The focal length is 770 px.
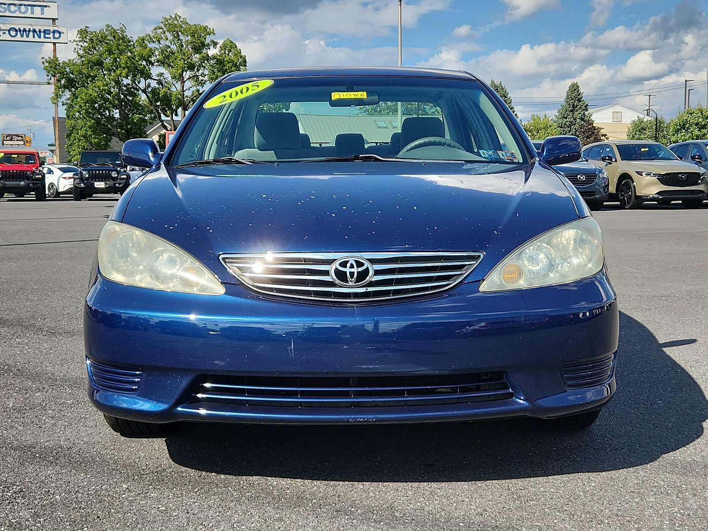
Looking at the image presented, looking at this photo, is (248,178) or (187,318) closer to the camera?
(187,318)

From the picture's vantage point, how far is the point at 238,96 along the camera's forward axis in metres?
4.08

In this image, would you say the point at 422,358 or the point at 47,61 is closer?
the point at 422,358

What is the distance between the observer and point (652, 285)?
22.2 feet

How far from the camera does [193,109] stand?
13.2 ft

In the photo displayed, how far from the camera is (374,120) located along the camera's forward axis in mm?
4004

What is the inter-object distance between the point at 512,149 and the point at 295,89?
46.6 inches

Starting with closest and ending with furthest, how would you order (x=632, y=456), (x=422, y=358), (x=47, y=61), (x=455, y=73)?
(x=422, y=358) < (x=632, y=456) < (x=455, y=73) < (x=47, y=61)

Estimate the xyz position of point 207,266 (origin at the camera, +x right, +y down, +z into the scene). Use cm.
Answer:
(-48, 0, 250)

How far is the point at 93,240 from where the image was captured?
35.7ft

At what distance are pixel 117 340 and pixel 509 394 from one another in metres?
1.28

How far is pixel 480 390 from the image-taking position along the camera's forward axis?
8.13 feet

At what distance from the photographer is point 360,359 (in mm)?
2348

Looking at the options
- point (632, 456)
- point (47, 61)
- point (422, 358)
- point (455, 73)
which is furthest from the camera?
point (47, 61)

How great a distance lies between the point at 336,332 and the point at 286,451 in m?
0.73

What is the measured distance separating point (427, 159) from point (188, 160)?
1122mm

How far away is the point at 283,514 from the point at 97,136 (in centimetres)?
4648

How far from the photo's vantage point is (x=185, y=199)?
2838mm

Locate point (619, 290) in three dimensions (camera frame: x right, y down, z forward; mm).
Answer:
(2242, 215, 6469)

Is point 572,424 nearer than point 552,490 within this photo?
No

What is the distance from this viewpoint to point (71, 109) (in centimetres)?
4588

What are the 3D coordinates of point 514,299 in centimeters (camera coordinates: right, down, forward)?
(51, 11, 245)

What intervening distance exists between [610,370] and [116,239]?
1.80m
